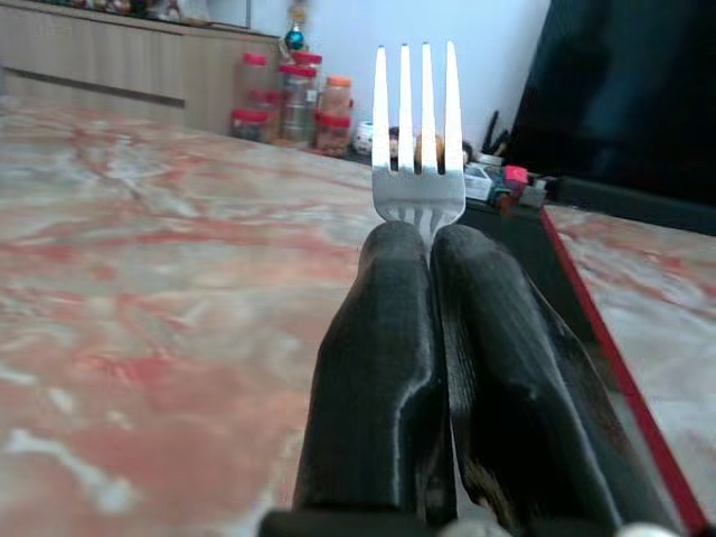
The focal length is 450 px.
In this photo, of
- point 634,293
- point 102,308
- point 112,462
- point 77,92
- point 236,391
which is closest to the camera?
point 112,462

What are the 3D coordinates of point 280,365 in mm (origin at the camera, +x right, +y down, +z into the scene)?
(-49, 64, 285)

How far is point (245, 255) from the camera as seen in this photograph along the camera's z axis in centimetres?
41.2

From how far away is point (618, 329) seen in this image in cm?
39.3

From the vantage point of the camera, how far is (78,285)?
0.331 metres

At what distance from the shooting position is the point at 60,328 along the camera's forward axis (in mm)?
286

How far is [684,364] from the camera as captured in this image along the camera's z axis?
354 mm

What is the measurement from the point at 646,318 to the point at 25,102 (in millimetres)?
998

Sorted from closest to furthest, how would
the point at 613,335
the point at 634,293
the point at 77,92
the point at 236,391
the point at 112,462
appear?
the point at 112,462, the point at 236,391, the point at 613,335, the point at 634,293, the point at 77,92

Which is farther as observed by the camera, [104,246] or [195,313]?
[104,246]

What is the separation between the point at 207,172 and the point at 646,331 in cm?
53.4

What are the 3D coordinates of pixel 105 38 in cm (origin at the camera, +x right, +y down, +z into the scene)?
(-59.6, -53.1, 107.0)

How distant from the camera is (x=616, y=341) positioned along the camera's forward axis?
14.69 inches

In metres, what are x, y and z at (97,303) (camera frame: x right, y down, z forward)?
(-0.181, 0.028, 0.315)

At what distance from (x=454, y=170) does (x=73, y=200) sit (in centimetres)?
47.4

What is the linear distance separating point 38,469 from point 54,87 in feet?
4.189

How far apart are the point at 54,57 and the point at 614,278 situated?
132.1 cm

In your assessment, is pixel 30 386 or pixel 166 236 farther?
pixel 166 236

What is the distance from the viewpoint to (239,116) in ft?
4.172

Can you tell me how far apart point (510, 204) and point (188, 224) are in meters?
0.927

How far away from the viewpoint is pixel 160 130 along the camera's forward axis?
0.780 meters

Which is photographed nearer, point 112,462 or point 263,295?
point 112,462

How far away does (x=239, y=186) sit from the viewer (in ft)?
1.901
